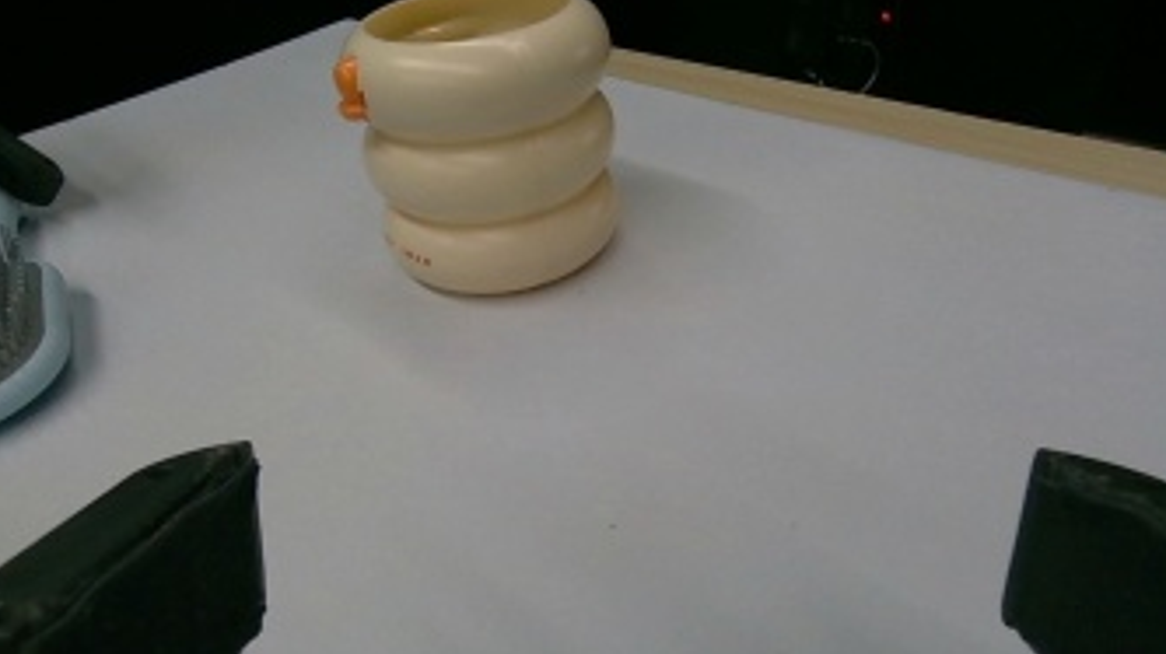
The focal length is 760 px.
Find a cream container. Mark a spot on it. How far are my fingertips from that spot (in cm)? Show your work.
Where the fingertips would meet: at (615, 453), depth ≈ 11.2 cm
Cream container: at (470, 64), depth ≈ 25.5 cm
Ahead = object depth − fingertip depth = 25.5 − 11.2 = 14.3 cm
Right of the fingertips ≈ -3.7 cm
Down from the fingertips ≈ -12.2 cm
Total distance = √(ahead² + right² + down²) = √(14.3² + (-3.7)² + (-12.2)²) = 19.2 cm
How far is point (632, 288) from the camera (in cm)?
31.2
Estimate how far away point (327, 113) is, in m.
0.501
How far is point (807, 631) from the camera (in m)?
0.191
